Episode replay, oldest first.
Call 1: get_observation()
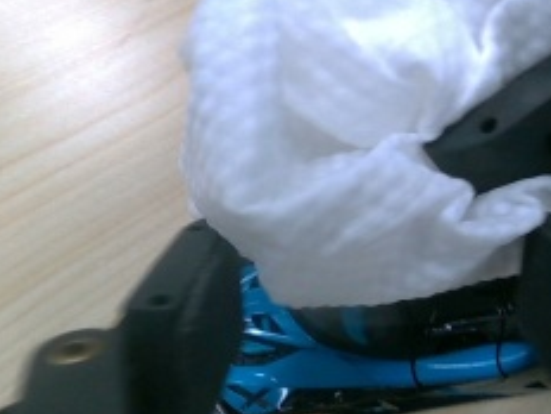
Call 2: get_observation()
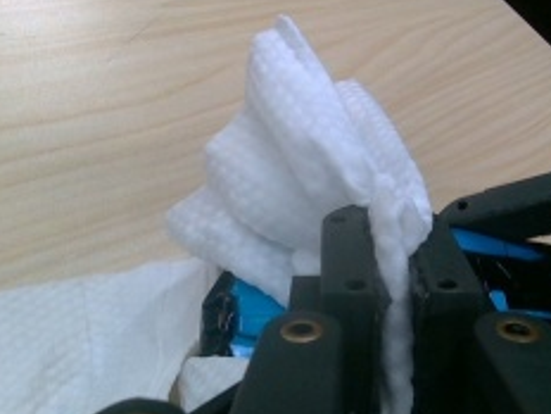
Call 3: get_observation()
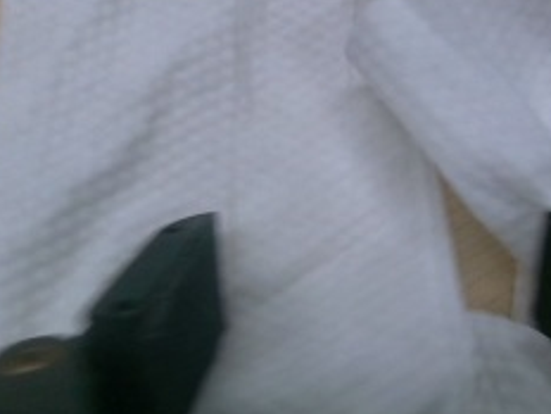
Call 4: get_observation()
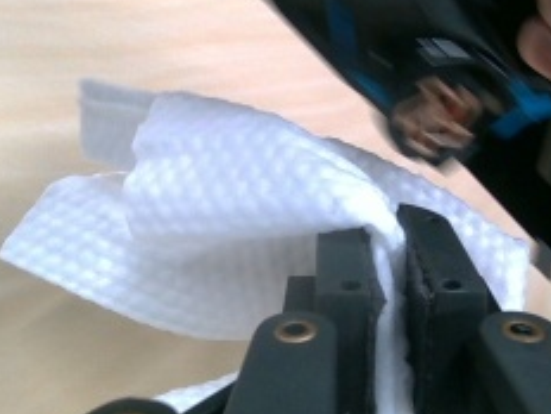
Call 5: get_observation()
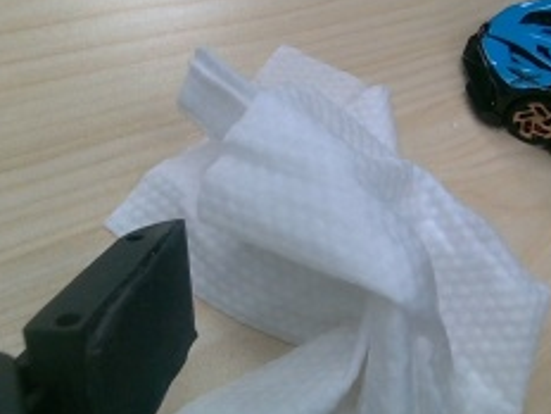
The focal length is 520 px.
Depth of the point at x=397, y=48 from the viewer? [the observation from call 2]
Approximately 31.9 cm
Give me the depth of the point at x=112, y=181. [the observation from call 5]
Approximately 15.7 cm
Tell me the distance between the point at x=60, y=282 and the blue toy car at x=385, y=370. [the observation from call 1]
Approximately 11.0 cm
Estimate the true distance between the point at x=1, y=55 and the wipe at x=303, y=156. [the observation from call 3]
Approximately 7.2 cm
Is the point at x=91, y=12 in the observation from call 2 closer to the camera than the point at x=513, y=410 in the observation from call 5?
No
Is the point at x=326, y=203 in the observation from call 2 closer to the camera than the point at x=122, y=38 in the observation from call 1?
Yes
